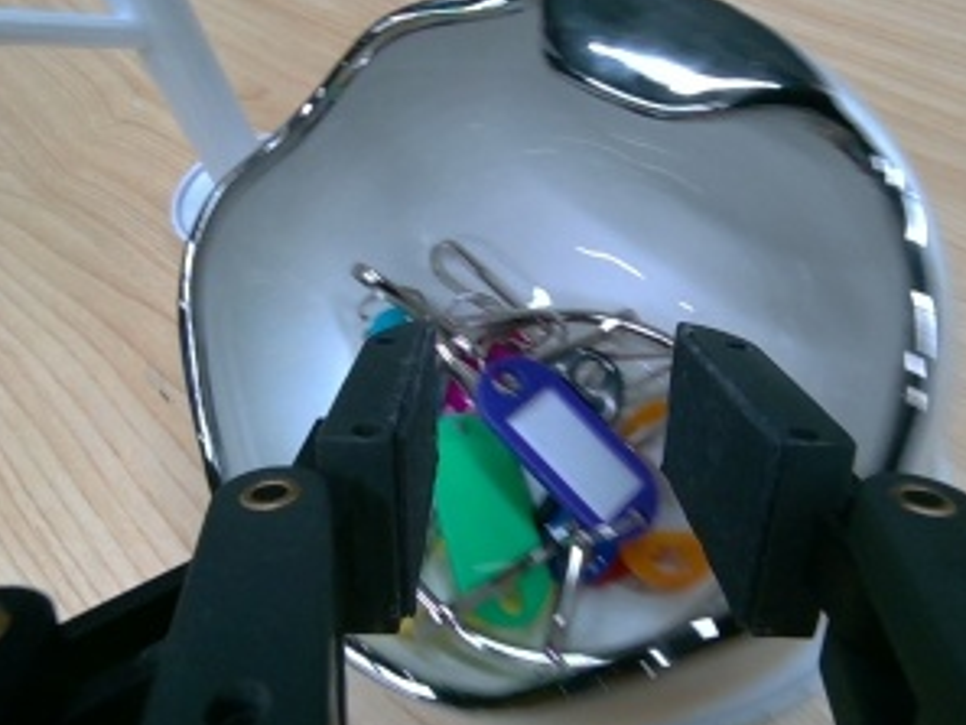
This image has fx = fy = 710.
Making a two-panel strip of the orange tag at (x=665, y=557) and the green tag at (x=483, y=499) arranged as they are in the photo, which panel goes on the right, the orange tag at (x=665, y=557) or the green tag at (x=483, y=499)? the orange tag
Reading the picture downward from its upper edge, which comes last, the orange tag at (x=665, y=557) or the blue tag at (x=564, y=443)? the orange tag
